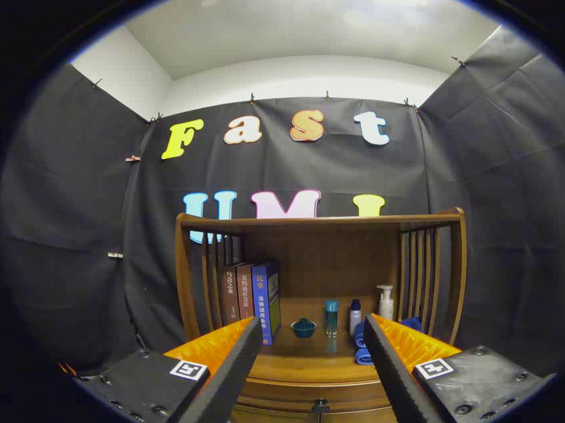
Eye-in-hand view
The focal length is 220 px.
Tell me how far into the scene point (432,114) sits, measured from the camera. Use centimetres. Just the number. 109.5
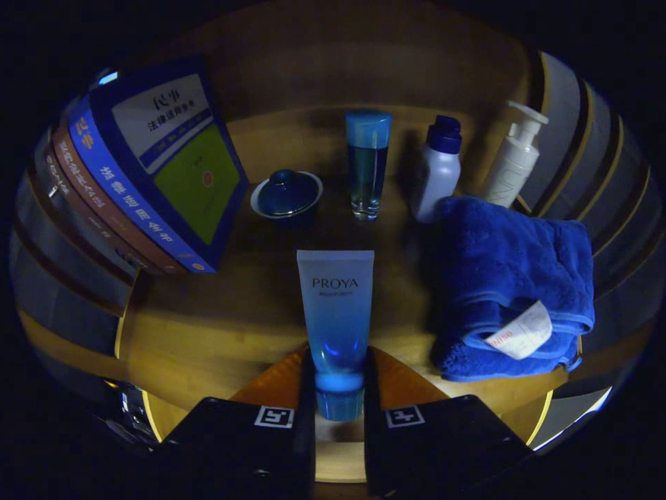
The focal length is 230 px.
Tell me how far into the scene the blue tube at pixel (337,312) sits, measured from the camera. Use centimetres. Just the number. 10.4
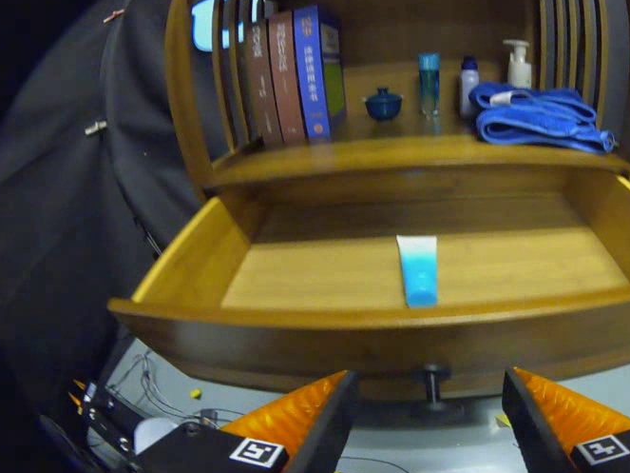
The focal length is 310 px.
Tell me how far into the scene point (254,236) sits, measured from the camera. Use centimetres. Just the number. 48.3
